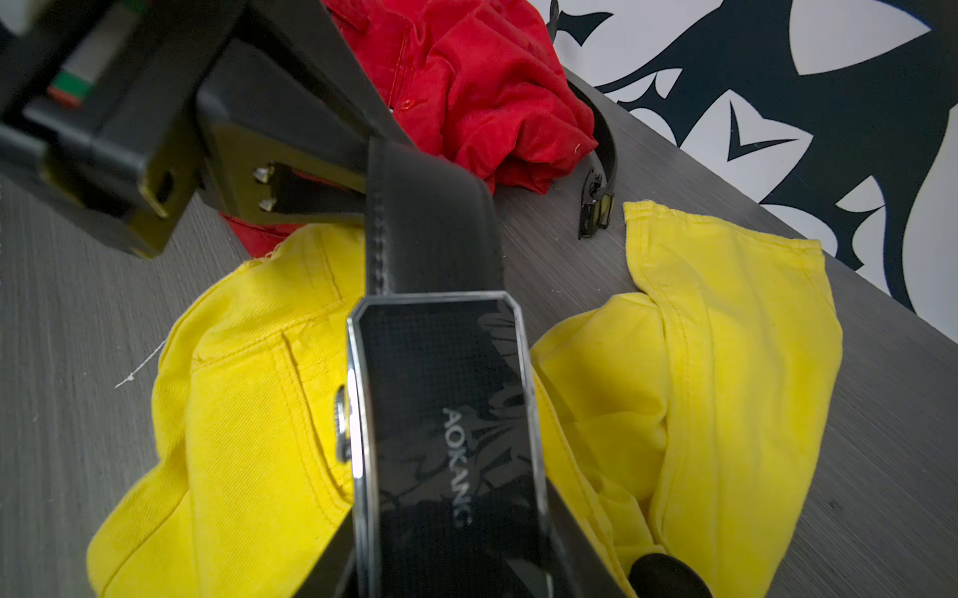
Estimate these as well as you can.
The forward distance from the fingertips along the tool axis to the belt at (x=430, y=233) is 1.7 cm.
